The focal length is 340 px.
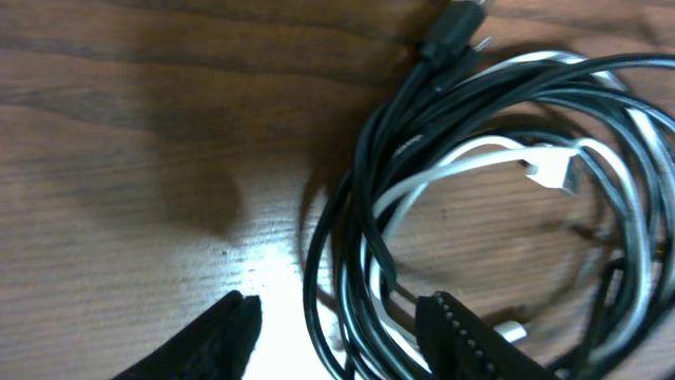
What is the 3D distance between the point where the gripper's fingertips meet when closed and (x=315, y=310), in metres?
0.030

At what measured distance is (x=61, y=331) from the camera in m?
0.113

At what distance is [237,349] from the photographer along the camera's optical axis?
0.086 metres

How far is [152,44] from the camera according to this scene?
3.87 inches

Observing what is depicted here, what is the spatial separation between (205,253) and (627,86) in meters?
0.175

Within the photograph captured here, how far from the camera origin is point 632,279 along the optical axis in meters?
0.142

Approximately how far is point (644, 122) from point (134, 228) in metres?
0.190

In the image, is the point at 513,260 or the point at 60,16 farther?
the point at 513,260

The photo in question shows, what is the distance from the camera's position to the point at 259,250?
0.121 metres

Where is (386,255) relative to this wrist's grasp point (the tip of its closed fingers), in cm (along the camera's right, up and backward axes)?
(1.5, 1.4, -0.9)

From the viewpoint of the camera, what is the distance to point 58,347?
11.4 cm

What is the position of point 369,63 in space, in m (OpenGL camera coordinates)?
(0.010, 0.042, -0.113)

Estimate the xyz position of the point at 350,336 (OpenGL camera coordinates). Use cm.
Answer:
(0.4, -5.1, -12.1)

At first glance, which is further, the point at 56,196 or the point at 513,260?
the point at 513,260

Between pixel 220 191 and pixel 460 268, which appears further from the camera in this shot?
pixel 460 268

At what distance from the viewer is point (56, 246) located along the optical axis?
0.348 feet

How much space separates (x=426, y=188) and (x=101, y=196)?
10.9 cm

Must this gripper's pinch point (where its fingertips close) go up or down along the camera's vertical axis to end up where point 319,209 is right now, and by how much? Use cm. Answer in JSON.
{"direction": "up", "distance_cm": 2.7}

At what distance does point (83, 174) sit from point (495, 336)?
0.119 m

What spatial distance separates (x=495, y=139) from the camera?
120 mm

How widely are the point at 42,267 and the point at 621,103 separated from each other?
20.7 centimetres

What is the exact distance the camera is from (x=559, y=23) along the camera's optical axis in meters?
0.125

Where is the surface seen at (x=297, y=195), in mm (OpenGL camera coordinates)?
(-15, -2, -119)

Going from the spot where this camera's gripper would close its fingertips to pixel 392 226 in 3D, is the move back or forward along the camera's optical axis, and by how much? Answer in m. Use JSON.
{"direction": "forward", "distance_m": 0.024}

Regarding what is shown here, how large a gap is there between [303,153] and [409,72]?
0.043 m
